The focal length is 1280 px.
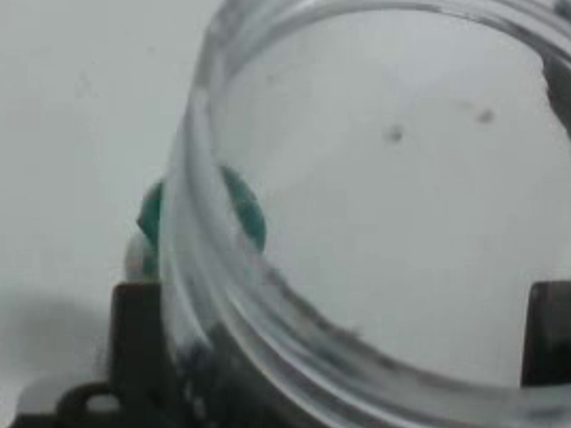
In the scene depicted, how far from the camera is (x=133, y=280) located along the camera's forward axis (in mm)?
400

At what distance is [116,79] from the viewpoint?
54.9cm

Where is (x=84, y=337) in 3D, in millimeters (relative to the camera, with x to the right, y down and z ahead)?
(-74, 46, 470)

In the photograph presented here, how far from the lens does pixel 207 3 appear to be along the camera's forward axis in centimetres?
59.1

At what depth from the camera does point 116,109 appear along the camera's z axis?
1.771 ft

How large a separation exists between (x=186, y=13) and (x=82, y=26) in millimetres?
50

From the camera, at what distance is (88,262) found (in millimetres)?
490

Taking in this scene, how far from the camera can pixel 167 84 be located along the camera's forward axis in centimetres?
55.4

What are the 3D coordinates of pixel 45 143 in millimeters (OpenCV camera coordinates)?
(-98, -29, 520)

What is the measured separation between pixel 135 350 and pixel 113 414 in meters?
0.02

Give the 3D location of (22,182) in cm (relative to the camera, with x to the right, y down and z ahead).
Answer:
(-10.5, -1.3, 50.6)

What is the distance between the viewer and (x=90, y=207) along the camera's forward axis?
506 millimetres

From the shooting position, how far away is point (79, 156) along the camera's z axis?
0.52 meters

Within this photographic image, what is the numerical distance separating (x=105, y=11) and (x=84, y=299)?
15.5cm

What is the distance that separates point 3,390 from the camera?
450 millimetres
